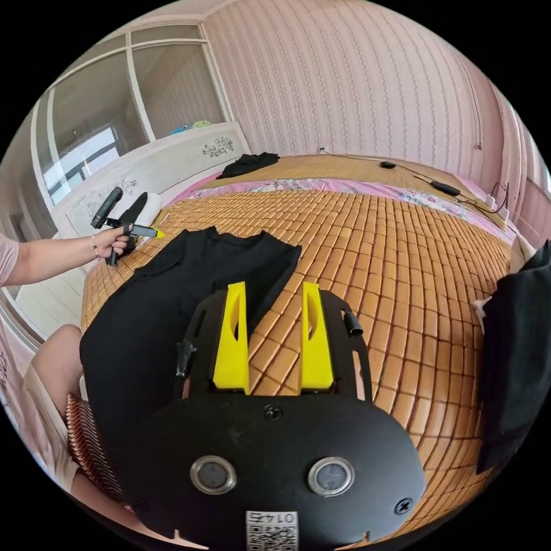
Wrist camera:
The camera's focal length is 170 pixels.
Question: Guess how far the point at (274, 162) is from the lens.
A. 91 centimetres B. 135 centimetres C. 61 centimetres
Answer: B

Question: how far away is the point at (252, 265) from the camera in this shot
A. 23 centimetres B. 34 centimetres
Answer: B

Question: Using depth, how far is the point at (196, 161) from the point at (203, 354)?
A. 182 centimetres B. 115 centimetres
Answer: A

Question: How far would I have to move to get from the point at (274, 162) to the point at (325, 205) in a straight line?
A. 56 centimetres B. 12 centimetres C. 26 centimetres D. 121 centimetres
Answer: D

